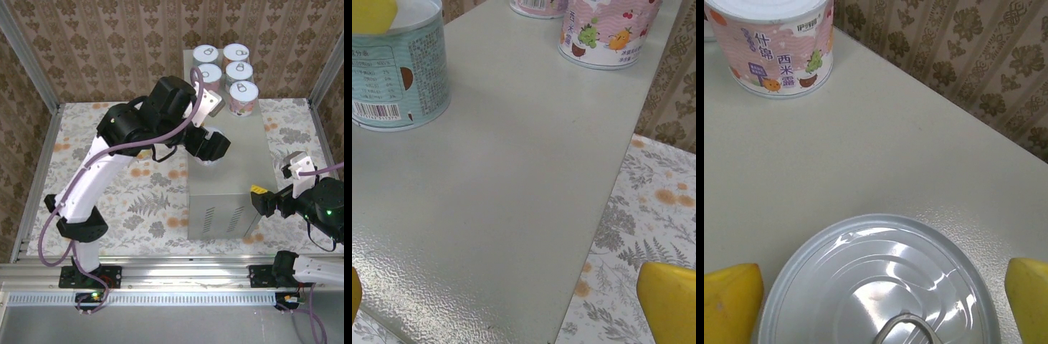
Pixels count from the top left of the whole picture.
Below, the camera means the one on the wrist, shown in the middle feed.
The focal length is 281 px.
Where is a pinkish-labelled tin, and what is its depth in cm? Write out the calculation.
Position in the image: (609, 36)
Opposite edges: (561, 34), (647, 34)
Apparent span = 647 - 561 = 86 px
Real span ~ 6.9 cm
Depth = focal length * real span / apparent span = 281 * 6.9 / 86 = 22.5 cm
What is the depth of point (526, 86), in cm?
21.8
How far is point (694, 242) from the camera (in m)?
0.515
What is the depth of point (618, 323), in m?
0.423
